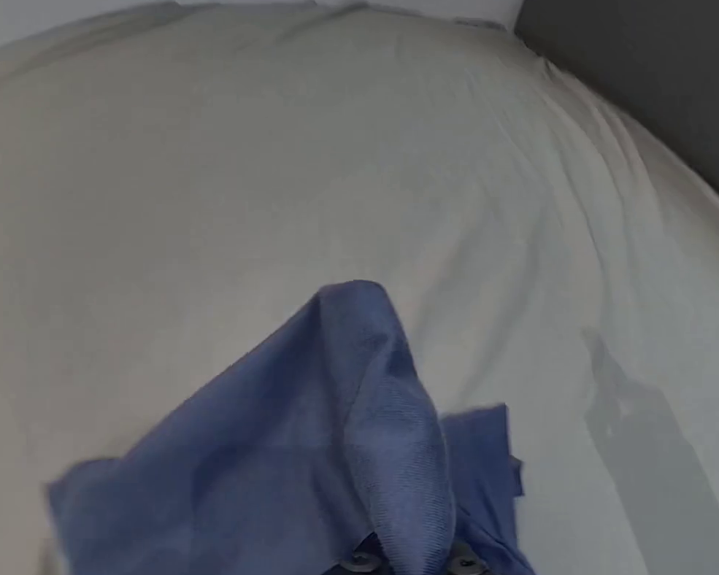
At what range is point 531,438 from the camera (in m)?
0.247

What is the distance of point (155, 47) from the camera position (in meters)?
0.662

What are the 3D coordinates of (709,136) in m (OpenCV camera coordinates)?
(0.684, -0.346, 0.610)

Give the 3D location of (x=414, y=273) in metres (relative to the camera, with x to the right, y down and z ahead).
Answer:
(0.044, -0.012, 0.334)

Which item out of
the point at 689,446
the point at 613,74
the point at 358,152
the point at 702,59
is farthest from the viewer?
the point at 613,74

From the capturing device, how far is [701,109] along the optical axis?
2.016ft

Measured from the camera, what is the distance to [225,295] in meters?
0.295

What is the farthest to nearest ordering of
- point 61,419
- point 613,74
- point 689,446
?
point 613,74
point 689,446
point 61,419

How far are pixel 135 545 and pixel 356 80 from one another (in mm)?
633

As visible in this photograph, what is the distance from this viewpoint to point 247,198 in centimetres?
37.2

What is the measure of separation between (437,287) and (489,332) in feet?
0.180

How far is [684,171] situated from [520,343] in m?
0.718

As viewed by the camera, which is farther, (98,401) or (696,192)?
(696,192)

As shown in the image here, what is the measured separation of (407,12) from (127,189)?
3.672ft

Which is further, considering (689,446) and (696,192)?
(696,192)

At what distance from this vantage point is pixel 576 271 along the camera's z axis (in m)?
0.370

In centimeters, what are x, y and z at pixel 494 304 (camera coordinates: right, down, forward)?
(10.9, 1.2, 32.3)

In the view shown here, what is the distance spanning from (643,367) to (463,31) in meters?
1.090

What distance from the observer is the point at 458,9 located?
44.63 inches

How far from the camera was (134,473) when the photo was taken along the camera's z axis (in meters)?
0.189

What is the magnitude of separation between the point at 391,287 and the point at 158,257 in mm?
187

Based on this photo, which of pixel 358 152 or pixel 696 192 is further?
pixel 696 192

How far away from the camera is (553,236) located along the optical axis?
0.402 metres
